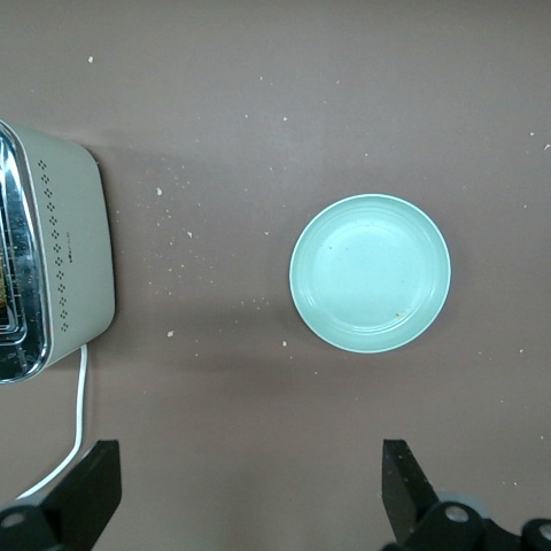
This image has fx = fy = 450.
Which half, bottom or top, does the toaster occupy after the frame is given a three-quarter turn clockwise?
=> Bottom
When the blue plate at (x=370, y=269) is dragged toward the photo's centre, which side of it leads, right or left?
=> Left
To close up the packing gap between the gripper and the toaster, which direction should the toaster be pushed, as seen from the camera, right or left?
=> Right
